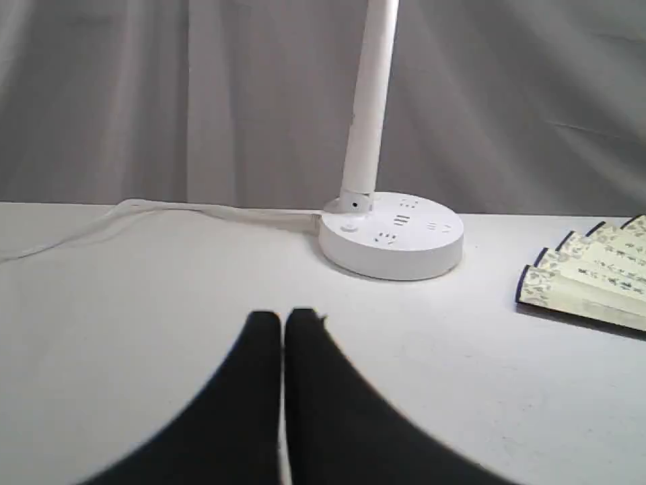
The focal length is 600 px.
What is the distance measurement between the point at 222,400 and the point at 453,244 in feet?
1.738

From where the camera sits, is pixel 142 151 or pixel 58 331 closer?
pixel 58 331

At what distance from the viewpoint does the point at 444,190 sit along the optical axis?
1.540 m

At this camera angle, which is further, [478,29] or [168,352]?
[478,29]

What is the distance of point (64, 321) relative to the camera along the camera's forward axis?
0.488 metres

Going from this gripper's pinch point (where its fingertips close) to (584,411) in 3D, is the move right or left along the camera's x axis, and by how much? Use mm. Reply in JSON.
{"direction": "right", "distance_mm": 184}

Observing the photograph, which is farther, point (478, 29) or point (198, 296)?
point (478, 29)

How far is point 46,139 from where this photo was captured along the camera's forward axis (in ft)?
4.600

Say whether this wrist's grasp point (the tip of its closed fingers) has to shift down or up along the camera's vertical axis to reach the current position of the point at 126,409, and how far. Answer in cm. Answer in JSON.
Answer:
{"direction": "down", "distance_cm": 8.9}

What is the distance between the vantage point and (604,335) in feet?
1.708

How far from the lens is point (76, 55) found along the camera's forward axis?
133.8 centimetres

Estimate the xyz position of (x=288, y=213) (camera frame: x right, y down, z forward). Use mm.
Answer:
(-40, -33, 701)

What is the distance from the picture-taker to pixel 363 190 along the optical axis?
0.618 metres

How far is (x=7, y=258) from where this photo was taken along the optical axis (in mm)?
574

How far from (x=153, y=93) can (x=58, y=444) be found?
3.661 ft

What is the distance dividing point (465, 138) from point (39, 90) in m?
1.023

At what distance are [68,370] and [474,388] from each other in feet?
0.958

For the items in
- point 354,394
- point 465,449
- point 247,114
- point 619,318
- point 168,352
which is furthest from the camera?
point 247,114

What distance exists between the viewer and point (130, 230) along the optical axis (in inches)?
25.37

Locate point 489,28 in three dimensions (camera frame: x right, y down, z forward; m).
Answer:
(0.385, -0.497, 1.425)

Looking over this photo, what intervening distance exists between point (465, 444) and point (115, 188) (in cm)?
121.9

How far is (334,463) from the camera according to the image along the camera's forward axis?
0.067 meters

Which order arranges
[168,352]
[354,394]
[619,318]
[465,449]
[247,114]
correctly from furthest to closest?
1. [247,114]
2. [619,318]
3. [168,352]
4. [465,449]
5. [354,394]

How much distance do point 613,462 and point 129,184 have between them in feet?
4.095

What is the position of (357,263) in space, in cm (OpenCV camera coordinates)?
(3.3, 1.9, 58.1)

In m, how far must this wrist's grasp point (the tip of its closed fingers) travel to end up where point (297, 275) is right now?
0.454

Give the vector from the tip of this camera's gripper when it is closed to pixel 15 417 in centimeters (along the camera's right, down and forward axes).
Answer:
(-19.2, 9.2, 26.8)
